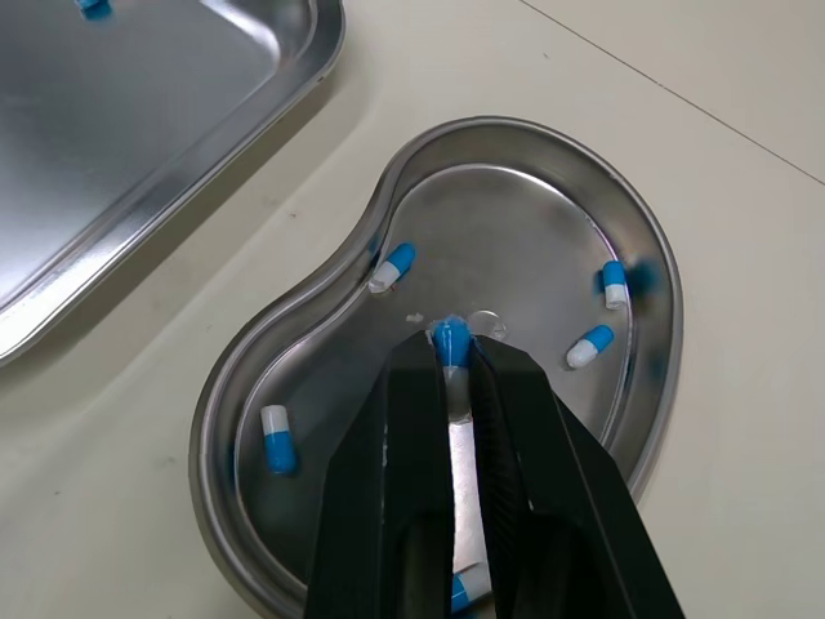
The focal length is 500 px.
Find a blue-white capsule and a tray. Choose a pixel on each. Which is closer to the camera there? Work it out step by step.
Blue-white capsule: pixel (281, 461), depth ≈ 13.6 cm
Tray: pixel (513, 216), depth ≈ 19.0 cm
Depths: 13.6 < 19.0
Closer to the camera: blue-white capsule
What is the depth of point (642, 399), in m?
0.17
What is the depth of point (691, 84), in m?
0.26
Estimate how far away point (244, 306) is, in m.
0.16
